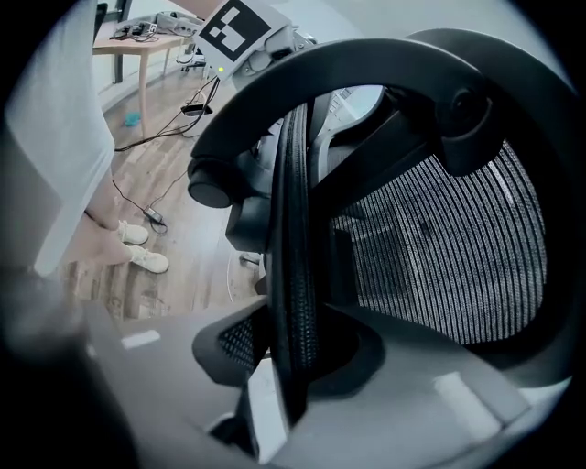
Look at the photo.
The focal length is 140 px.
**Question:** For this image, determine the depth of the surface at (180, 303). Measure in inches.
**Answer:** Approximately 24.8 inches.

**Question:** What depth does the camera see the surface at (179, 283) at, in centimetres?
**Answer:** Maybe 66.4 centimetres.

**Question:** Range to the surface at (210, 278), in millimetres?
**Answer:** Its depth is about 788 millimetres.

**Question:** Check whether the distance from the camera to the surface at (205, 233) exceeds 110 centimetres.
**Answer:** no

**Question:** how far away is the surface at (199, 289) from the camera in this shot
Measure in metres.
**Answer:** Approximately 0.726 metres.

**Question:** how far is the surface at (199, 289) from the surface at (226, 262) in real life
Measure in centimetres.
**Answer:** I'd say 25.1 centimetres.

